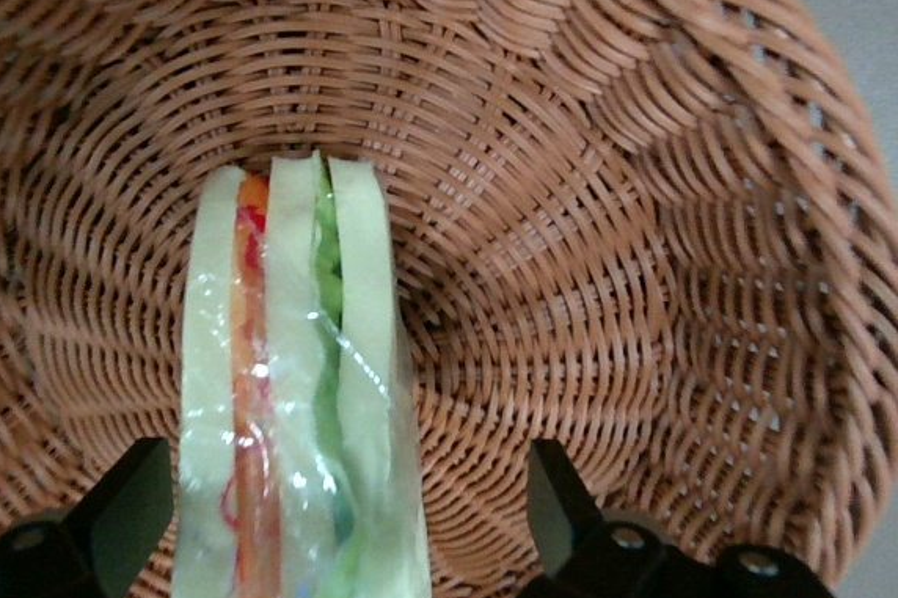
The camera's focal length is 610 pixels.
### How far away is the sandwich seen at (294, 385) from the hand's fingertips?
3.9 cm

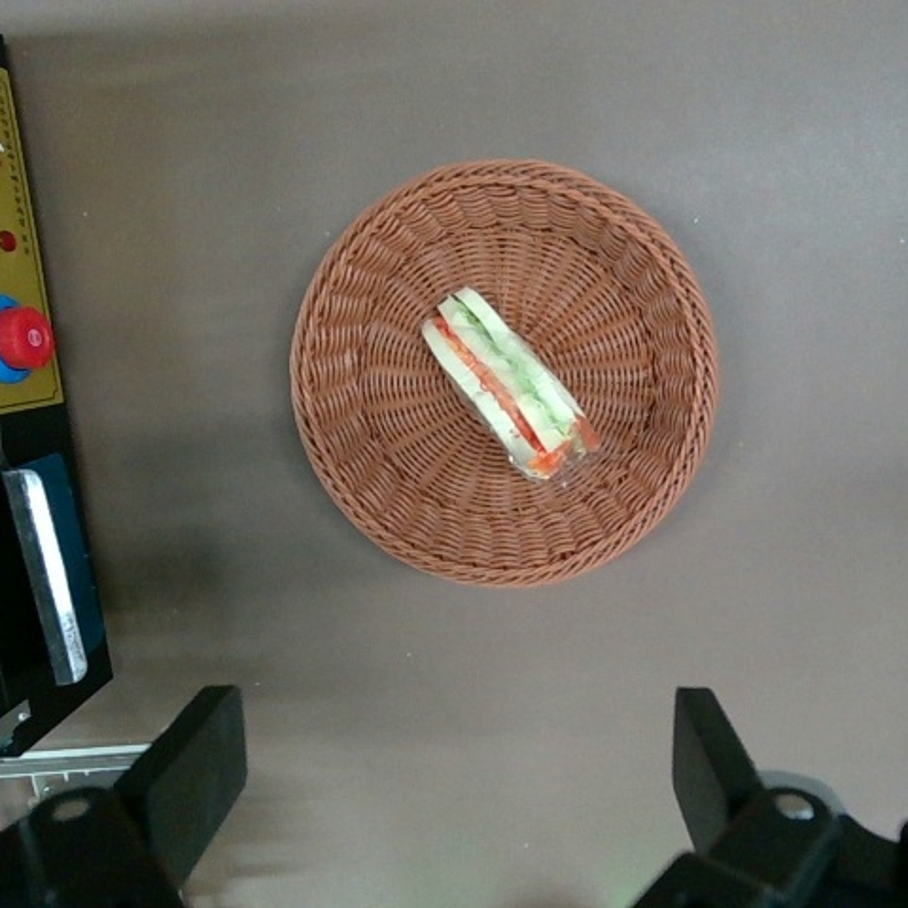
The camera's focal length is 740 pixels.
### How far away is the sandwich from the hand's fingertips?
31.4 cm

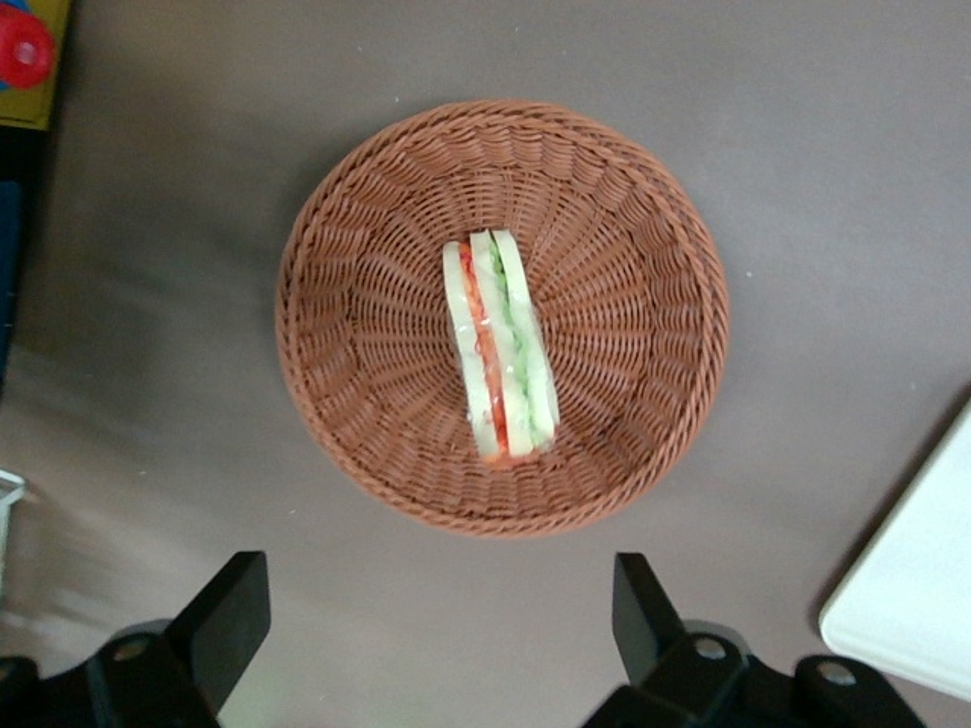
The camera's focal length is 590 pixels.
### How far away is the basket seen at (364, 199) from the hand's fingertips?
28.1 cm

